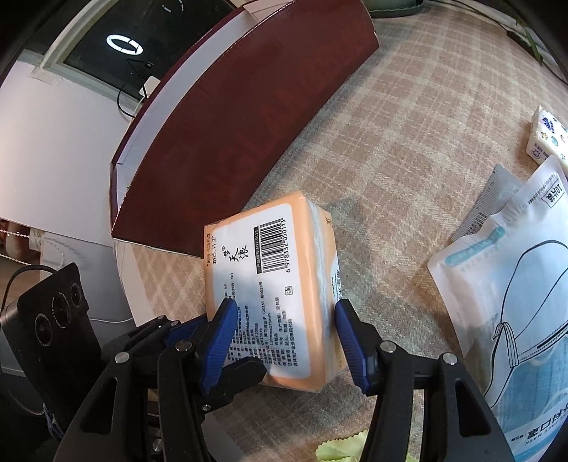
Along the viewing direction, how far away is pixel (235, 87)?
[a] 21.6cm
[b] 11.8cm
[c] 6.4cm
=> [b]
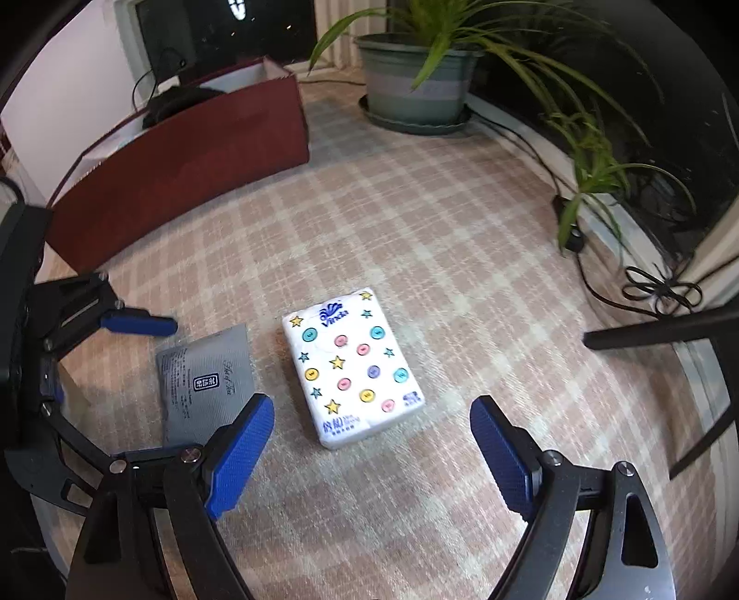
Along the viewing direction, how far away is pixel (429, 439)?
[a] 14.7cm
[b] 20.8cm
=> [a]
